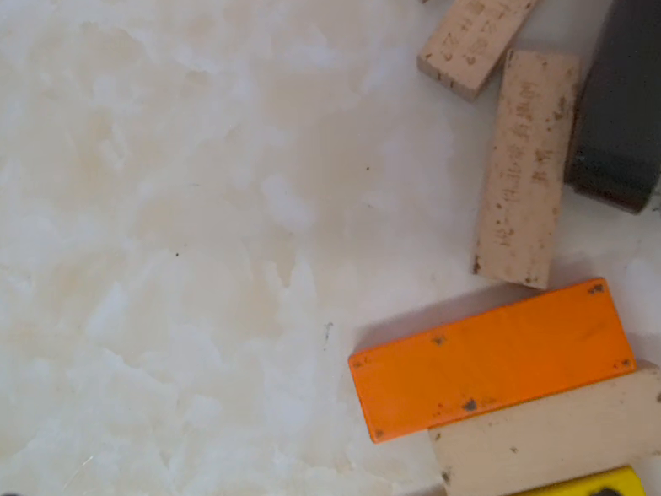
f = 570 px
**Pixel (551, 181) and pixel (110, 85): which is further from the camera?
(a) pixel (110, 85) (b) pixel (551, 181)**
(a) pixel (110, 85)

**What's the range from the camera to pixel (208, 320)?
(a) 22.9 centimeters (b) 10.6 centimeters**
(a) 22.9 centimeters

**At what distance from the camera does pixel (285, 217) appear?
(a) 81.2 centimeters (b) 22.5 centimeters (c) 42.8 centimeters (d) 11.9 centimeters**
(b) 22.5 centimeters

**the depth at pixel (298, 83)?
(a) 22.6 centimeters (b) 32.1 centimeters**
(a) 22.6 centimeters

**Find the depth of pixel (225, 203).
(a) 3.1 centimeters (b) 11.8 centimeters (c) 6.1 centimeters (d) 22.9 centimeters**
(d) 22.9 centimeters

**please estimate depth for pixel (406, 66)
(a) 22.0 centimeters (b) 31.9 centimeters**
(a) 22.0 centimeters

